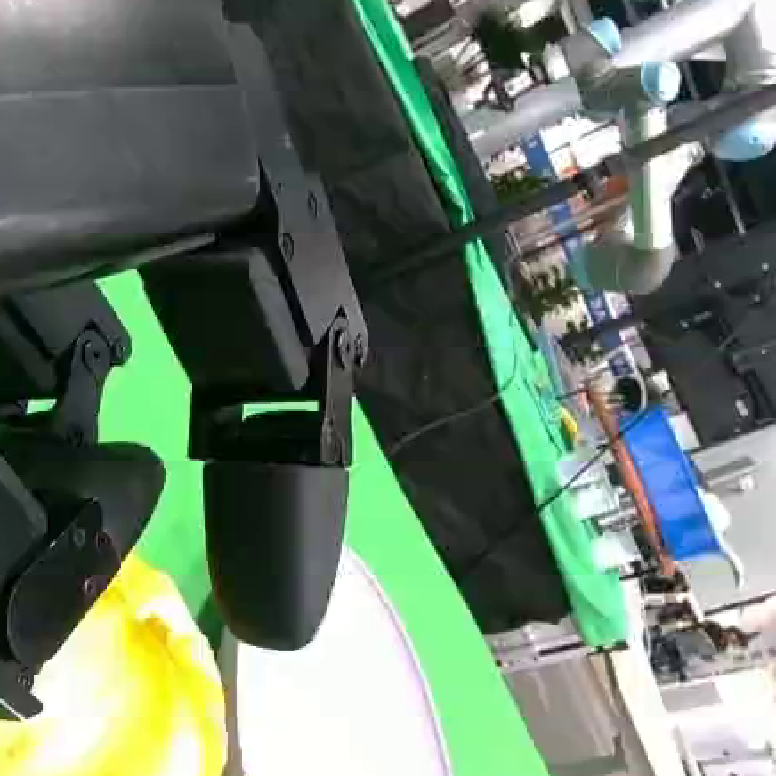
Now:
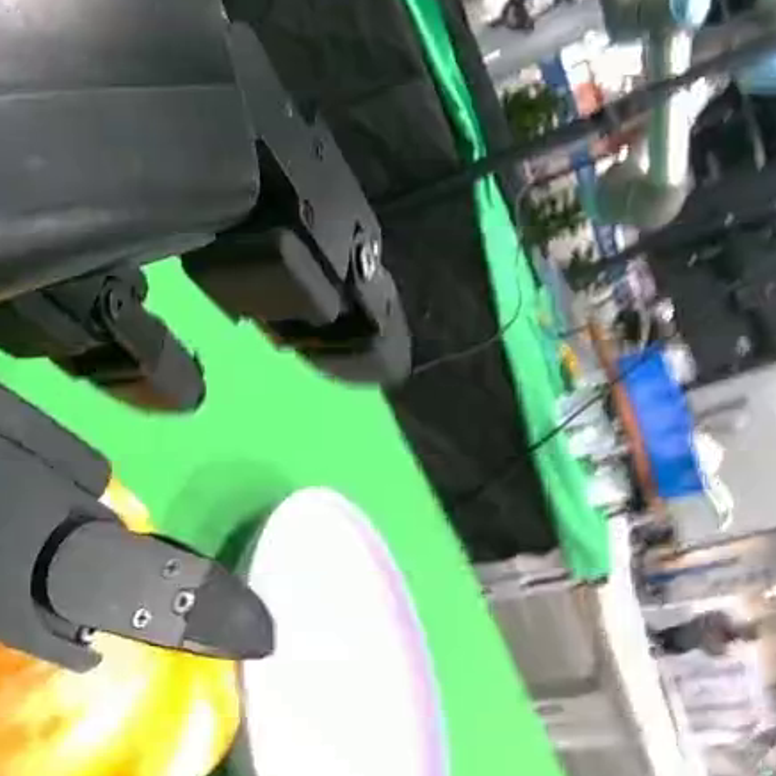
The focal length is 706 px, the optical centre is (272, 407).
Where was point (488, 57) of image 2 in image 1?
[473, 136]
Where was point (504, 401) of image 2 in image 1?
[506, 462]
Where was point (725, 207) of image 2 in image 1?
[710, 274]
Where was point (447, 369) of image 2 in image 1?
[446, 430]
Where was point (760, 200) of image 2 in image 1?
[745, 268]
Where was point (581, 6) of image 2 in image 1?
[558, 87]
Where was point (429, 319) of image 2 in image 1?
[426, 381]
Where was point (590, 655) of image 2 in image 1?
[610, 731]
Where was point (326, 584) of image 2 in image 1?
[327, 634]
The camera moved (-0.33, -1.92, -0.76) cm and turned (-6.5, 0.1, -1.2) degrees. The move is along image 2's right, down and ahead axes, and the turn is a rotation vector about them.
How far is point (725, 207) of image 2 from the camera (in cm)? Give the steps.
Same point in image 1: (710, 274)
Lens distortion: small
Corrected for the turn = (710, 274) rotated by (6.5, -0.1, 1.2) degrees = (724, 199)
Parallax in y = 199 - 207 = -8 px, too small to triangulate
Depth ≈ 235.5 cm
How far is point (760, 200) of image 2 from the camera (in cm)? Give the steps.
Same point in image 1: (745, 268)
Lens distortion: too large to triangulate
Depth ≈ 229.2 cm
